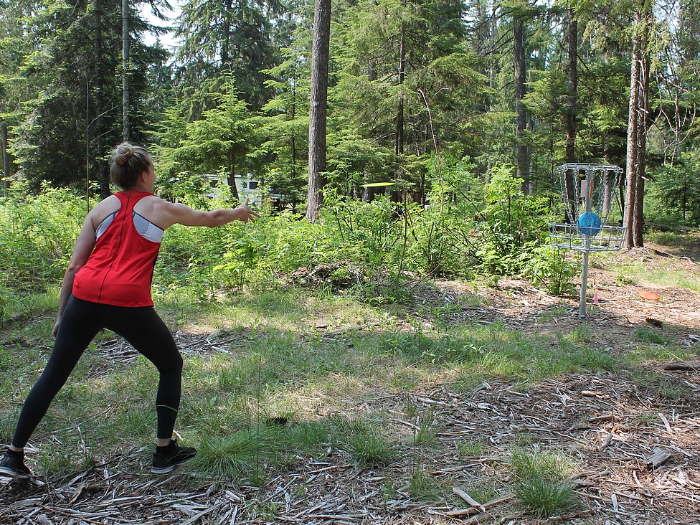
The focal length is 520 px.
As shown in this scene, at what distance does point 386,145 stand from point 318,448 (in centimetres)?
1250

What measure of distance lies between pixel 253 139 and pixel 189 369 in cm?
1121

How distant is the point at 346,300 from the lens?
6388 mm

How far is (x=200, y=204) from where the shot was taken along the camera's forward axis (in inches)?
408

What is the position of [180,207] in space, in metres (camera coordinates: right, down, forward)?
(-0.85, -0.28, 2.62)

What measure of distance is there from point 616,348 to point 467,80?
9659 millimetres

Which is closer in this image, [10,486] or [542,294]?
[10,486]

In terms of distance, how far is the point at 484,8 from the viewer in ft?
109

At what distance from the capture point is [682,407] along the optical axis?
3.65 meters

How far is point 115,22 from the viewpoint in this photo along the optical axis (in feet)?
57.9

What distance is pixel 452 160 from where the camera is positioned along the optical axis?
28.3 ft

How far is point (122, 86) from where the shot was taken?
57.6ft

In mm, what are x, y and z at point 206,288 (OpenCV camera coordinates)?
(-1838, 336, 6710)

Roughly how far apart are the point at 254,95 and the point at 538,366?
20.3m

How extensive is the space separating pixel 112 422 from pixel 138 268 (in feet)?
4.39

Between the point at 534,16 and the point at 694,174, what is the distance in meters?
13.9

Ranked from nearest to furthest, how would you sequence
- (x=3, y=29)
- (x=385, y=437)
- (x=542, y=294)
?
(x=385, y=437) < (x=542, y=294) < (x=3, y=29)

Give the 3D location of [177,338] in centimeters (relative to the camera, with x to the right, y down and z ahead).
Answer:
(-167, 73, 505)

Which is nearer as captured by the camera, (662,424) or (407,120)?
(662,424)

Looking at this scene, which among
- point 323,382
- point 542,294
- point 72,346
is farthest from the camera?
point 542,294

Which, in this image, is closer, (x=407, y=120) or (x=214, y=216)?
(x=214, y=216)

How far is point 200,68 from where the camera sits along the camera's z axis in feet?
73.4

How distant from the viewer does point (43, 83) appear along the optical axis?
1809 cm
